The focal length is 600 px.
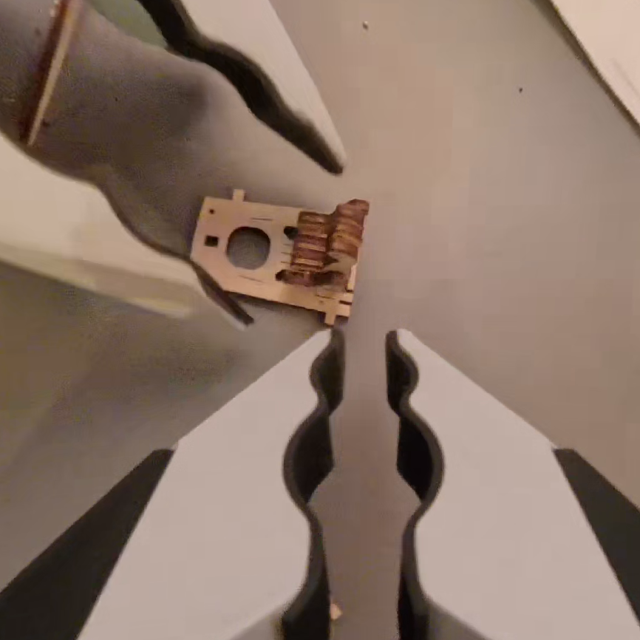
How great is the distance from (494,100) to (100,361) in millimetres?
145

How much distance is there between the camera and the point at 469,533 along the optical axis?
0.247 feet

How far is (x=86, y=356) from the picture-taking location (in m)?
0.179

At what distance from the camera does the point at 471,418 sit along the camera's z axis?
98 millimetres

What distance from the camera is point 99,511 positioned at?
82mm

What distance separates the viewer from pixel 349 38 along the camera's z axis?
0.201 meters

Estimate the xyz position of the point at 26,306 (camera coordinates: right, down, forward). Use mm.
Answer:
(-84, -2, 183)

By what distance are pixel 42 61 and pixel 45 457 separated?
0.120 meters

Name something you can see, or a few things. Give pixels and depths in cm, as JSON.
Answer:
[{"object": "thin wooden stick", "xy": [49, 66], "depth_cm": 19.9}]

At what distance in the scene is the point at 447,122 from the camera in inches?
7.62

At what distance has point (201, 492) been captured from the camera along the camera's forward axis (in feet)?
0.279

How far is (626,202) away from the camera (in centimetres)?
18.6

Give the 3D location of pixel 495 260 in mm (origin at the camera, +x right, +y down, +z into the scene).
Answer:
(55, -16, 183)
